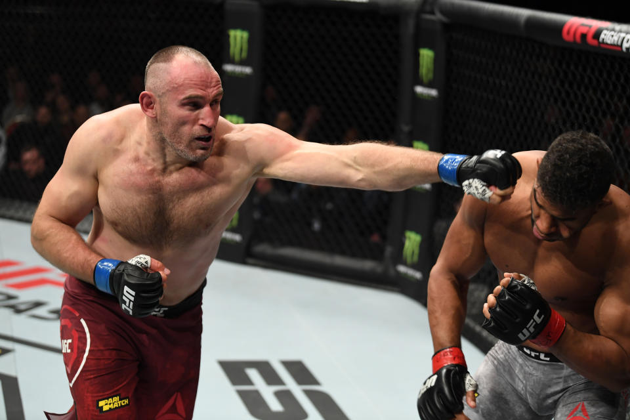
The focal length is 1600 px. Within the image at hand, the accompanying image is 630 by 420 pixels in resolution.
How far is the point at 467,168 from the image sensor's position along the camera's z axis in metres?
4.17

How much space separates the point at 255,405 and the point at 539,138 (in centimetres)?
231

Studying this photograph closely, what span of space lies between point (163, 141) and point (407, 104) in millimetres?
4701

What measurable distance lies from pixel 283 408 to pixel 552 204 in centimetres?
298

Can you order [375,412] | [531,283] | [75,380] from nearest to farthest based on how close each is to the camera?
[531,283]
[75,380]
[375,412]

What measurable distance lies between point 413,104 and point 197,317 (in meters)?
4.24

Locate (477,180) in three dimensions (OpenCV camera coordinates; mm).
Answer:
(413, -76, 4070)

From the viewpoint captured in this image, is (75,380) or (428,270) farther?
(428,270)

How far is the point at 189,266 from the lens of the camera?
524 cm

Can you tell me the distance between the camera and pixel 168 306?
5.26m

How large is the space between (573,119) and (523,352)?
7.92ft

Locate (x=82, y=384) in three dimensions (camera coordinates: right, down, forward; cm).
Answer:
(-71, 53, 489)

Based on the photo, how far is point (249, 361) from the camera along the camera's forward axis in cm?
782

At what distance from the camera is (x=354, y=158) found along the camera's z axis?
4789mm

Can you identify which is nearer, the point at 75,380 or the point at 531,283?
the point at 531,283

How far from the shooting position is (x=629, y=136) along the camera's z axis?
7.69 metres

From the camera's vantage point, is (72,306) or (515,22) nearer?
(72,306)

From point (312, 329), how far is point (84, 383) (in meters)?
3.94

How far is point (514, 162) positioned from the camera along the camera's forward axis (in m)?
4.04

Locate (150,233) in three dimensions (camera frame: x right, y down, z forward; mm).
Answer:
(-517, 73, 5027)

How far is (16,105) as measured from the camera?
13.1 metres

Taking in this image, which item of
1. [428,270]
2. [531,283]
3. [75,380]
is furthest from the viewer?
[428,270]

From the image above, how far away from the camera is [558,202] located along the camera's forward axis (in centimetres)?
415
